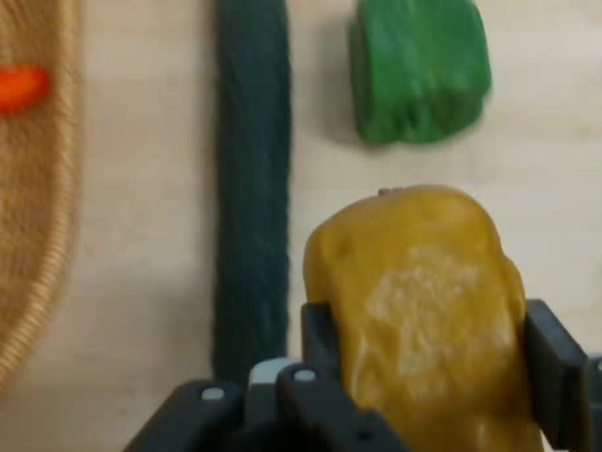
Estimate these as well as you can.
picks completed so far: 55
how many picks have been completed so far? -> 55 picks have been completed so far.
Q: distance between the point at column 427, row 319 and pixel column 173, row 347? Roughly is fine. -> 0.23m
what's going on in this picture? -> a black gripper is holding a shiny yellow-orange item that looks like a pepper, above a light wooden surface with some other vegetables and a woven basket.
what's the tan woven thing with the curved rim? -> it's a basket.
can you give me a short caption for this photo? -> a gripper among vegetables on a light tabletop.
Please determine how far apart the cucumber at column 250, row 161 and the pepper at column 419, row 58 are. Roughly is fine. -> 0.09m
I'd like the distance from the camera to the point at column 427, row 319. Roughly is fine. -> 0.18m
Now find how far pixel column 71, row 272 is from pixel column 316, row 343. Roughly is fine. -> 0.25m
